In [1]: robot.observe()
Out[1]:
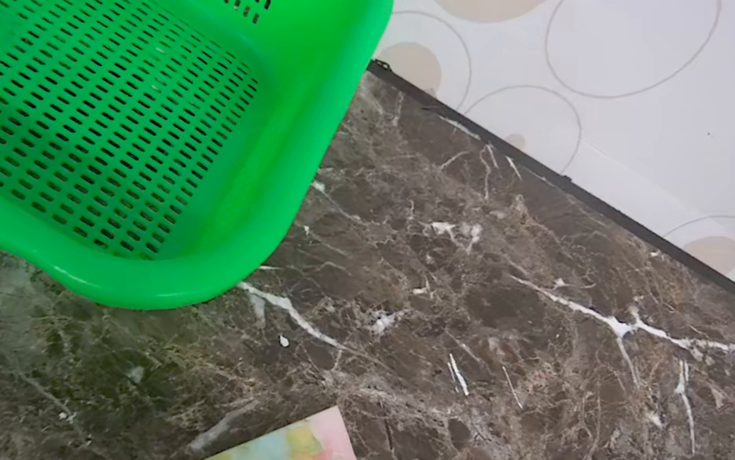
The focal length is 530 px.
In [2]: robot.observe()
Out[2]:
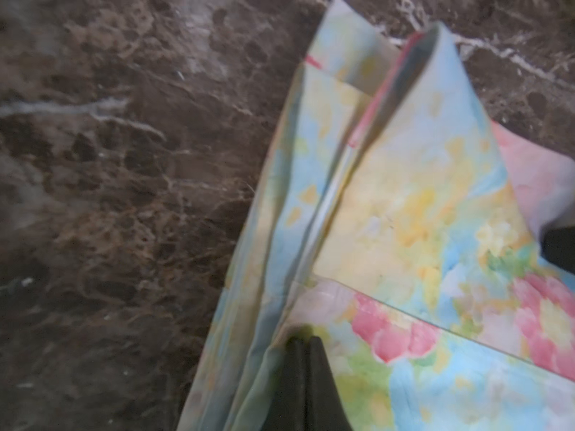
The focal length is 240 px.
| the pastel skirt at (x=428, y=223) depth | 9.7 centimeters. |
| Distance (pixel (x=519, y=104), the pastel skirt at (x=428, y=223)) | 11.5 centimeters. |
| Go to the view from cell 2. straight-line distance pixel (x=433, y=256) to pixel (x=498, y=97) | 11.0 centimeters. |
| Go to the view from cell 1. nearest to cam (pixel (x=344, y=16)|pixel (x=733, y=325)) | Pixel (x=344, y=16). |
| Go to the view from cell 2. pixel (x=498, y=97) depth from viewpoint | 13.5 centimeters. |
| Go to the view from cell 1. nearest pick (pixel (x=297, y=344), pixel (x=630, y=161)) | Pixel (x=297, y=344). |
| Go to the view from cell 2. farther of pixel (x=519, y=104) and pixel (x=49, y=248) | Pixel (x=519, y=104). |
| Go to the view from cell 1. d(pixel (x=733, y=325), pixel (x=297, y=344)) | 41.0 centimeters. |
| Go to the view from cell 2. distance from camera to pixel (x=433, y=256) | 9.9 centimeters. |
